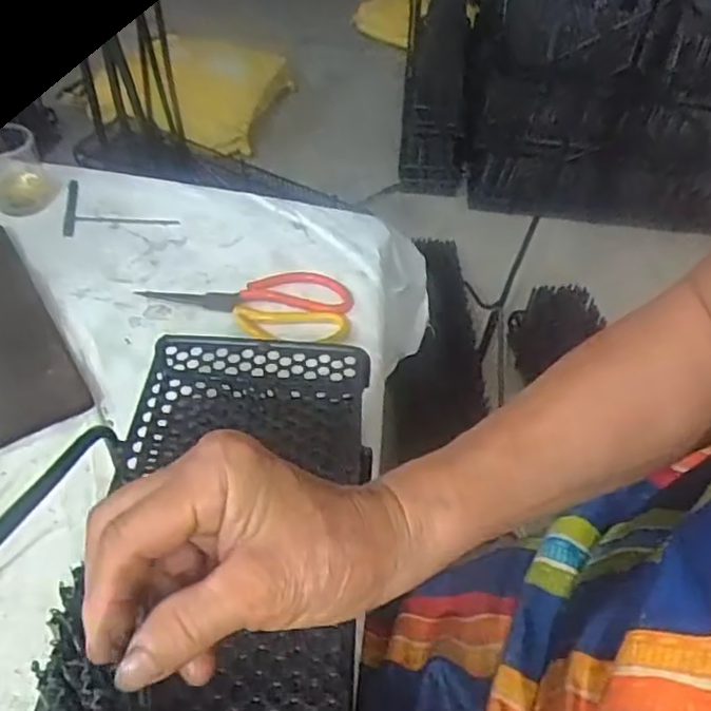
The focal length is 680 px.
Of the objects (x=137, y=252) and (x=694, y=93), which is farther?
(x=694, y=93)

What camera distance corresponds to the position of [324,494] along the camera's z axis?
0.824ft

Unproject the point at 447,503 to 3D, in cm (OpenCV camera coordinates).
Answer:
(3.6, 5.8, 26.7)

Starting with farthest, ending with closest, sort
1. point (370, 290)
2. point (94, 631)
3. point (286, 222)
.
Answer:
1. point (286, 222)
2. point (370, 290)
3. point (94, 631)

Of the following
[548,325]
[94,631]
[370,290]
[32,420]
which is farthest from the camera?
[548,325]

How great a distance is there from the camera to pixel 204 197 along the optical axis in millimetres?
738

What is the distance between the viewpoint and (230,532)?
0.23 m

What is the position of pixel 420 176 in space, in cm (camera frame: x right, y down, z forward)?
(17.4, -48.1, 182.2)

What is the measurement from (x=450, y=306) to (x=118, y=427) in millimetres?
794

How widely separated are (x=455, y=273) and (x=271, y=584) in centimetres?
106.7

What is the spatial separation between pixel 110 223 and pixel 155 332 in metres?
0.18

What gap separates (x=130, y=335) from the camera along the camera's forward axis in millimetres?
595

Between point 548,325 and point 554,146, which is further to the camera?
point 554,146

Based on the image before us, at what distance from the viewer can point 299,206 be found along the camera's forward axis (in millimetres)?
747

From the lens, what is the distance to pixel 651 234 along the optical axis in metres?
1.82

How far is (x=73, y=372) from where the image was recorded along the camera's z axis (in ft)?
1.79

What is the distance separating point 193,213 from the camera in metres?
0.73

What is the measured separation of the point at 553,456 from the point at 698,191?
67.95 inches

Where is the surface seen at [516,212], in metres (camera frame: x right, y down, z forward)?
(0.423, -0.376, 1.784)

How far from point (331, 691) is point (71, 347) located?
0.38 m

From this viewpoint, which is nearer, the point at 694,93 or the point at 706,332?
the point at 706,332

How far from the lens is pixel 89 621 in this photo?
229mm

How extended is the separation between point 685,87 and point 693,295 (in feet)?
4.88
